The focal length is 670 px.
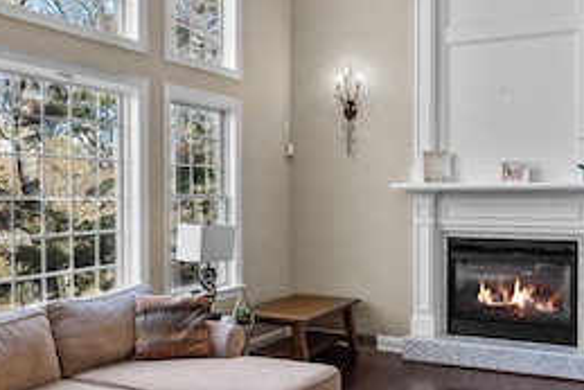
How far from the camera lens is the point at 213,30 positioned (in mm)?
5727

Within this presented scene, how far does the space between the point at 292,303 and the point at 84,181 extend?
2.27 metres

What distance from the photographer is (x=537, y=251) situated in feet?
17.9

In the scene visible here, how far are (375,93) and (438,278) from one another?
179cm

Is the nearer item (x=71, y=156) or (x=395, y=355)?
(x=71, y=156)

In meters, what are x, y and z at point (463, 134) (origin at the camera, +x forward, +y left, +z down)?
(5.78, -1.49, -0.53)

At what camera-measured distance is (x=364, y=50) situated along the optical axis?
6.25 meters

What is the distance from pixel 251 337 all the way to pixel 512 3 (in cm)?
357

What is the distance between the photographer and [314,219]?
6464mm

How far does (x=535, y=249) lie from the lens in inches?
214

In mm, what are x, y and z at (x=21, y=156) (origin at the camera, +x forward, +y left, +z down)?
(4018, 1617, -228)

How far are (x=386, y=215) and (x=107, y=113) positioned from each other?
2.73 metres

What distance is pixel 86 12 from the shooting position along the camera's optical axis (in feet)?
14.5

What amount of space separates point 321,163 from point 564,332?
262 cm

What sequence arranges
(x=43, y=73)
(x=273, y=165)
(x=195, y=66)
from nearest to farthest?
(x=43, y=73)
(x=195, y=66)
(x=273, y=165)

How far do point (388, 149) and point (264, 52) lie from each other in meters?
1.46

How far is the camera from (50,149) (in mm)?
4211

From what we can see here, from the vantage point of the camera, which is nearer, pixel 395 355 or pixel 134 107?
pixel 134 107

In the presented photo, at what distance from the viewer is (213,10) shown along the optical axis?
5.73 m

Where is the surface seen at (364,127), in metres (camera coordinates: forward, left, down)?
(6.24, -0.68, -0.63)

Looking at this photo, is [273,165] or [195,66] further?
[273,165]

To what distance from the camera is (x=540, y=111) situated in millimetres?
5458

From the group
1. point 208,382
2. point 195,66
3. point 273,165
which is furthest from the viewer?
point 273,165
